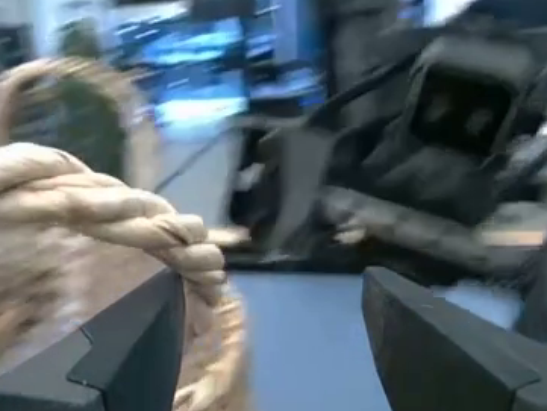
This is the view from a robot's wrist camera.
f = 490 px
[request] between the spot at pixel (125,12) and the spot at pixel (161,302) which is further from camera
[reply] the spot at pixel (125,12)
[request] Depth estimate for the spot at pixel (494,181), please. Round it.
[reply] 9 inches
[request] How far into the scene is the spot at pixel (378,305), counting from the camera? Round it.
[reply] 4 inches
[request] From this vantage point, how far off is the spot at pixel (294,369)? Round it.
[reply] 20 inches
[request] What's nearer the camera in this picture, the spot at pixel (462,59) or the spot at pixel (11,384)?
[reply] the spot at pixel (11,384)
